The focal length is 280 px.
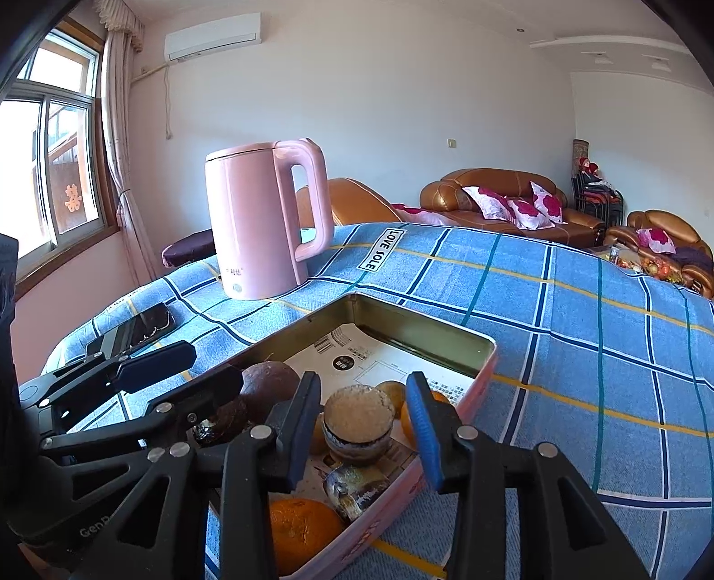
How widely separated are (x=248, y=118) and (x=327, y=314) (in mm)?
2237

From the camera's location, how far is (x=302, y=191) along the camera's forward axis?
1414 mm

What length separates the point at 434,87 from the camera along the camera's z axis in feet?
6.843

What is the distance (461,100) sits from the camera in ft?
7.219

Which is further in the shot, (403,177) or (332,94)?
(403,177)

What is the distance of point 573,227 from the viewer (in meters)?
2.189

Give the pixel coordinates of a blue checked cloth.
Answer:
[584, 339]

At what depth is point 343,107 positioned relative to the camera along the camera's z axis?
1.980 metres

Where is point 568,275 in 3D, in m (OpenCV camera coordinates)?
(0.262, -0.022, 0.273)

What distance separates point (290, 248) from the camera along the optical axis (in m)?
0.382

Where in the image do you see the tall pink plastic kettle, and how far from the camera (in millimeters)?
(263, 221), 348 millimeters

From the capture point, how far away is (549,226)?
2085 millimetres

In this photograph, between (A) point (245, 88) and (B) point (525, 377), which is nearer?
(B) point (525, 377)

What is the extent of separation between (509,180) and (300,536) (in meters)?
3.093

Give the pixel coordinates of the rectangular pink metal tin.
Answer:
(483, 357)

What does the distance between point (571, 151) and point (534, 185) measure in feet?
5.101

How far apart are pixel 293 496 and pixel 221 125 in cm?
239.1

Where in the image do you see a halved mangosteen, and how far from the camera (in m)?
[360, 425], 0.107 m

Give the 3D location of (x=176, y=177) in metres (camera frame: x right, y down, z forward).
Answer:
(-1.446, -0.928, 1.761)

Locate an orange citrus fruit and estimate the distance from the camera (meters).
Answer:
(303,525), 0.088 meters

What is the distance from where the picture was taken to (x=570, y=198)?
299.1 cm

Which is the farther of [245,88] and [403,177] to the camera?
[403,177]
